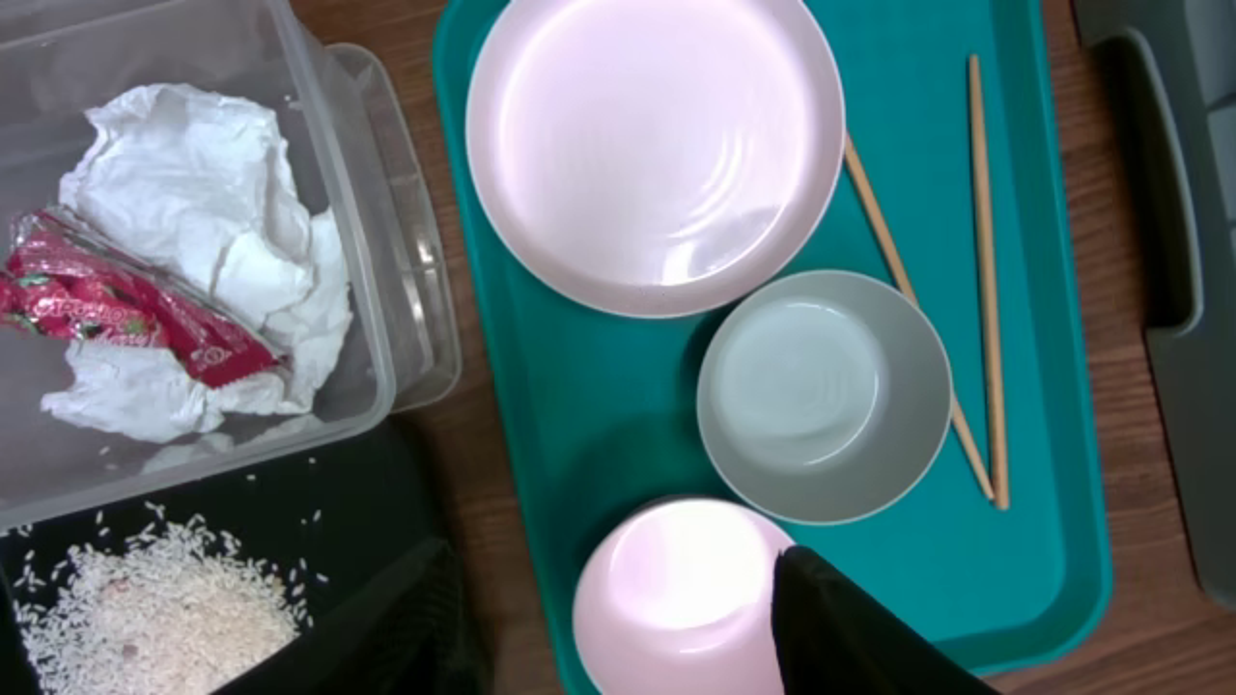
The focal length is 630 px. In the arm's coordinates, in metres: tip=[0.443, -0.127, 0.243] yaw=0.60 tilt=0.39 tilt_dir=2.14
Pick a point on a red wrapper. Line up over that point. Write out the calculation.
Red wrapper: at (84, 292)
Spot straight below the gripper: (612, 383)
Offset right in the image ~ -0.258 m
Offset up in the image ~ 0.046 m
Image right, in the arm's axes = (cos(yaw), sin(yaw)) = (cos(0.60), sin(0.60)) = (0.825, 0.565)
Image up, in the arm's axes = (-sin(yaw), cos(yaw)) = (-0.565, 0.825)
Move = offset right * image right + offset up * image up = -0.258 * (0.825, 0.565) + 0.046 * (-0.565, 0.825) = (-0.239, -0.108) m
New position = tip + move = (0.443, -0.127) + (-0.239, -0.108) = (0.204, -0.235) m
Distance to move = sqrt((-0.239)**2 + (-0.108)**2) = 0.262 m
Already lined up (within 0.02 m)? 0.262 >= 0.02, so no
